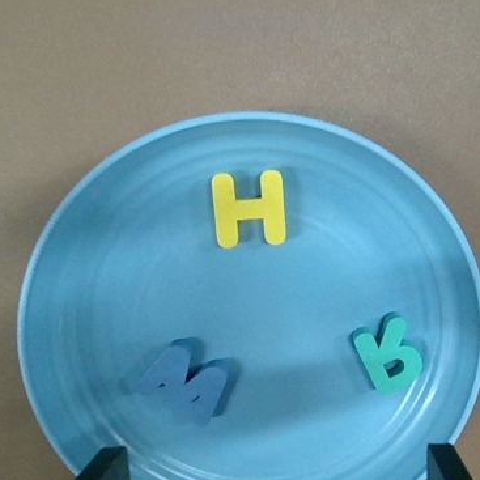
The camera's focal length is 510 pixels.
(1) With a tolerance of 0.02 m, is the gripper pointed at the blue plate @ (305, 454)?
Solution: Nope
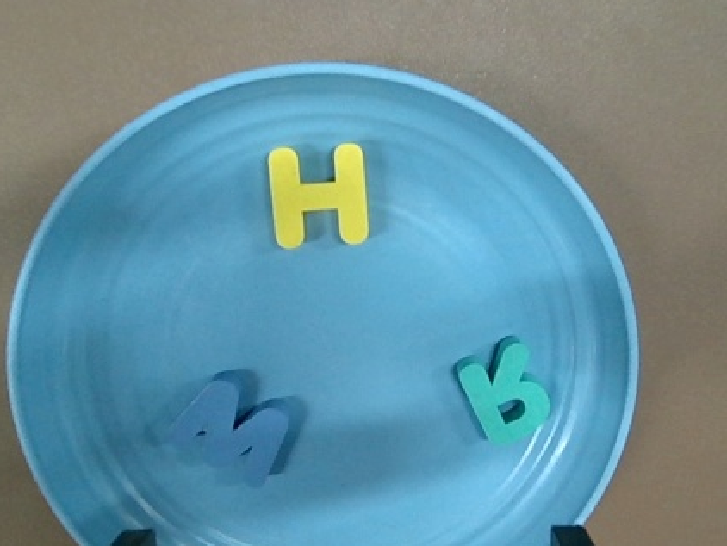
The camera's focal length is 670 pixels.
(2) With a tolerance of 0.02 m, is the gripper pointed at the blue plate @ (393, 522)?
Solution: Nope
